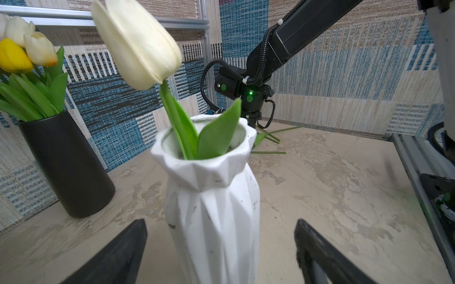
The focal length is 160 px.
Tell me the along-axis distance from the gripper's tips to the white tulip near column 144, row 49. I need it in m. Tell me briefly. Approx. 0.026 m.
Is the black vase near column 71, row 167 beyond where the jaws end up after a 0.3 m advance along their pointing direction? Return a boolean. false
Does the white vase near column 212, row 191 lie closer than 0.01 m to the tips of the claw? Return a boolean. false
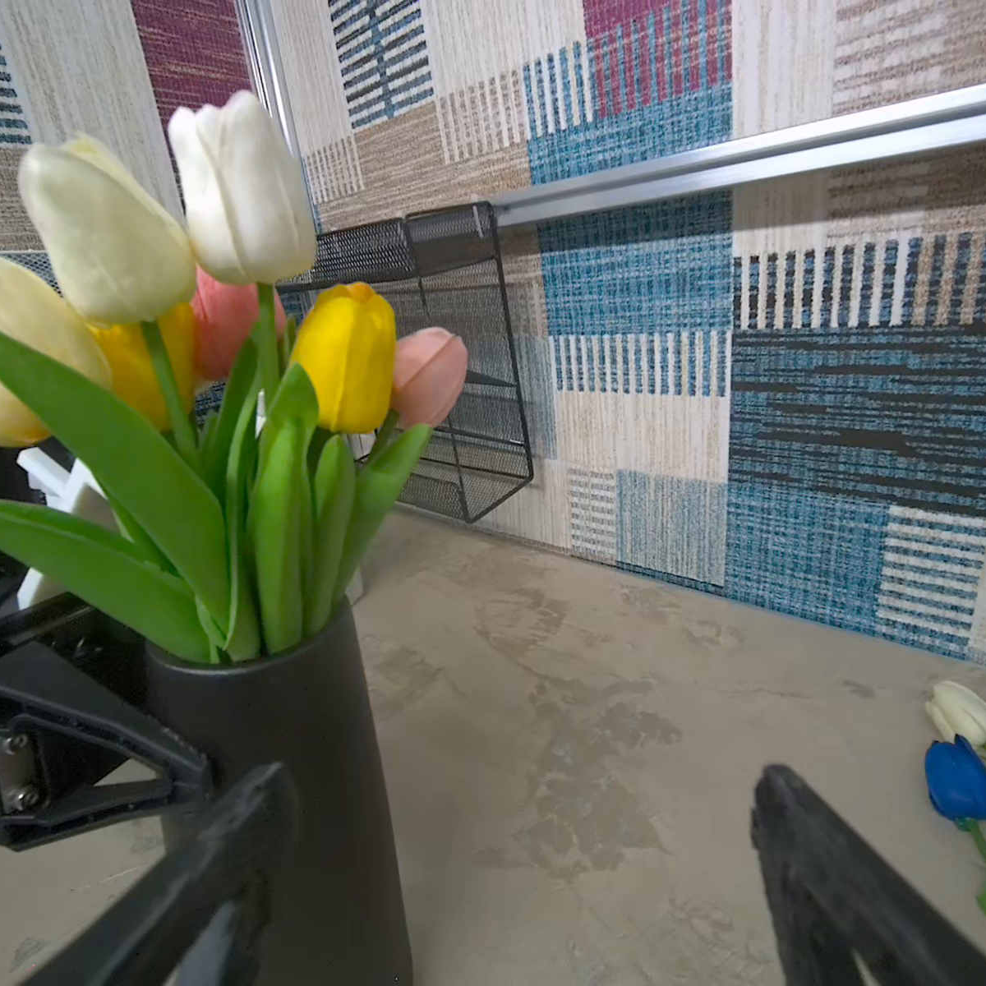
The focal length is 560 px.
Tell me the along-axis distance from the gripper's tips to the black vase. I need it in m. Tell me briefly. Approx. 0.075 m.
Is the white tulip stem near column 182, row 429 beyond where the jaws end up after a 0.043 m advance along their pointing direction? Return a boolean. true
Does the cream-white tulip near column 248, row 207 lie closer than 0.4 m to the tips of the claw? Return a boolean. true
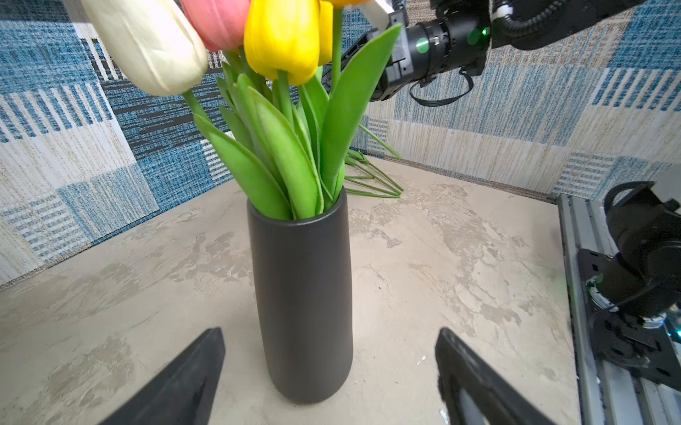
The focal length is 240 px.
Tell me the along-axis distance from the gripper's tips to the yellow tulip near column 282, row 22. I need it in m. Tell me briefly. Approx. 0.058 m.
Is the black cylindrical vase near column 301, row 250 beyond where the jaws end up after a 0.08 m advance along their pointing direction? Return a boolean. false
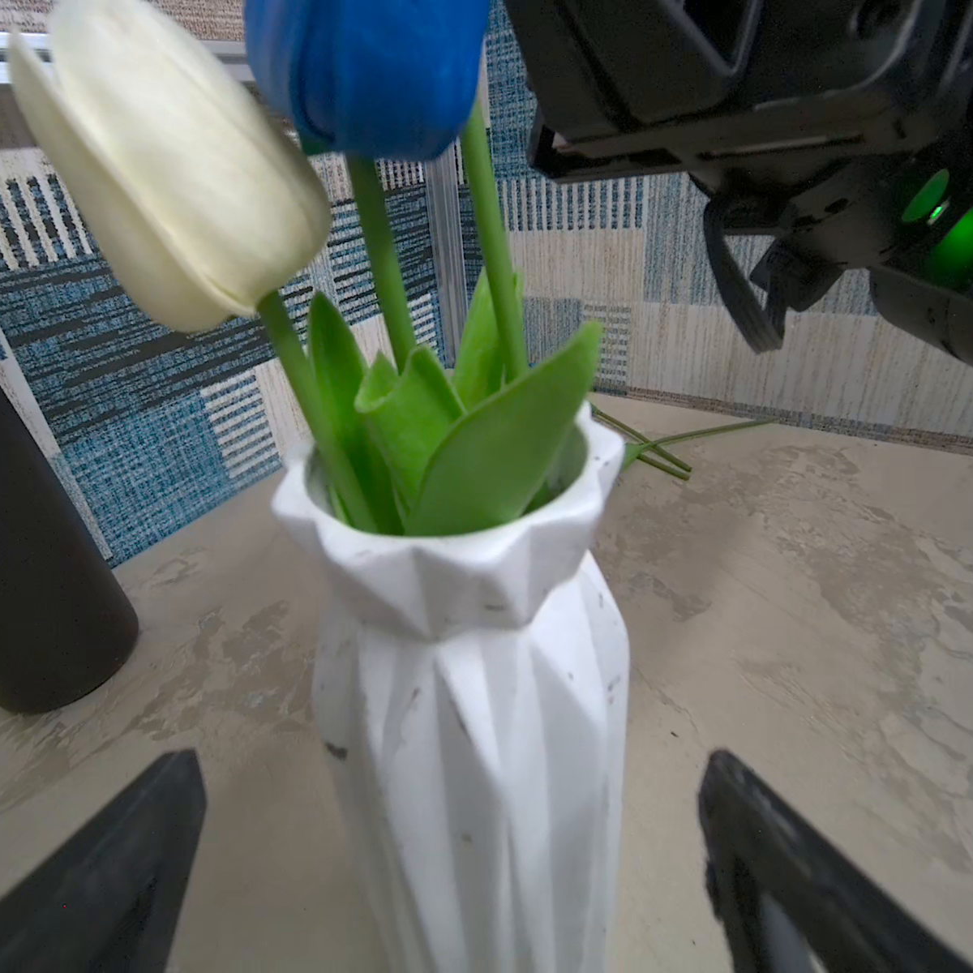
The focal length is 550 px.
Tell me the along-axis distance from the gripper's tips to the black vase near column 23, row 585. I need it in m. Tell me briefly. Approx. 0.222 m.
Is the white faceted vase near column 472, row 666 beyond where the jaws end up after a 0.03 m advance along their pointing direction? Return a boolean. false
